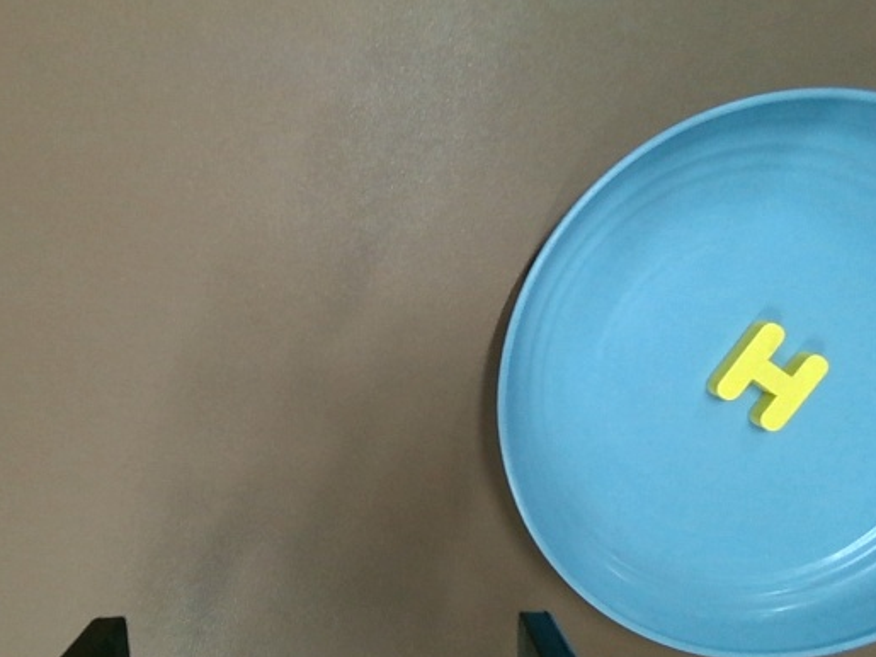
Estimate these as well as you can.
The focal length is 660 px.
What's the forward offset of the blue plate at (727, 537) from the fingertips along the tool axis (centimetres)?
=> 8.5 cm
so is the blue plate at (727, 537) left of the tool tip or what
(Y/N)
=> N
